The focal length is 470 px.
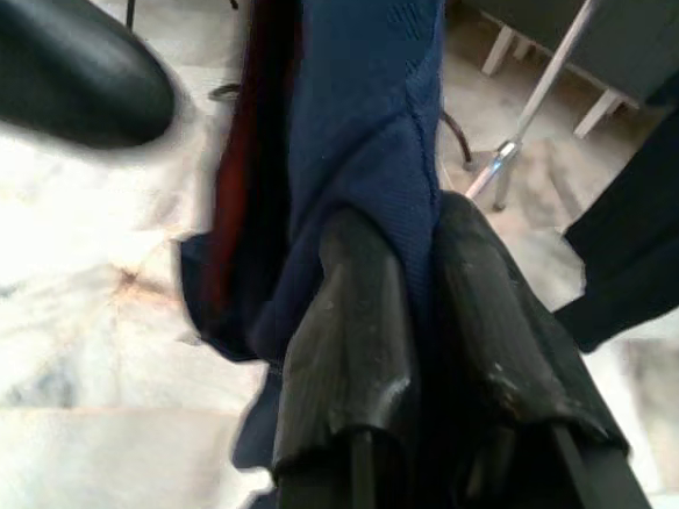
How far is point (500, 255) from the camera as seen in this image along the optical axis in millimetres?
69

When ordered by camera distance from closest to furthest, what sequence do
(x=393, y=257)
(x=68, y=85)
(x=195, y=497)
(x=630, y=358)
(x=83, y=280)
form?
1. (x=393, y=257)
2. (x=68, y=85)
3. (x=195, y=497)
4. (x=83, y=280)
5. (x=630, y=358)

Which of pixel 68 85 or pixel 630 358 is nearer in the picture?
pixel 68 85

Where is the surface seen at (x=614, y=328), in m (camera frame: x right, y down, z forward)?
(0.488, 0.130, 0.835)

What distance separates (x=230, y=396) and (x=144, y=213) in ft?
1.432

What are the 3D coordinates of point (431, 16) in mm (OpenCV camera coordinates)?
(17, -45, 86)

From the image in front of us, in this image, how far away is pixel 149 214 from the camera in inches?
38.77

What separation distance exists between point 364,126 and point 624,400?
1.110 m

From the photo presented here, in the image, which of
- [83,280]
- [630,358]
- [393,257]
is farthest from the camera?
[630,358]

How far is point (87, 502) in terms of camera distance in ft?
2.250

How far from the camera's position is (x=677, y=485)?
88.6 centimetres

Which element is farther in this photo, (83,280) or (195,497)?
(83,280)

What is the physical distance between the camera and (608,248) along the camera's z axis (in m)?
0.883

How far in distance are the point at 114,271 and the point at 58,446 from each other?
0.319 meters

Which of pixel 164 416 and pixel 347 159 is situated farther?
pixel 164 416

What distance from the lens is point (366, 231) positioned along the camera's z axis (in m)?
0.069

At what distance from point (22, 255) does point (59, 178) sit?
0.200 metres

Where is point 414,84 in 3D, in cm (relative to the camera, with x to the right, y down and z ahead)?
(1.3, -3.1, 8.3)

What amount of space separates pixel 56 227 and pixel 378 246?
1033 mm

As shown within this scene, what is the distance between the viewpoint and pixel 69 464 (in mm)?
708

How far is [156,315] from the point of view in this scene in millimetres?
868

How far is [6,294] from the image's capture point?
0.832m

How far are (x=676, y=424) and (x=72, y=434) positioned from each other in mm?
1124
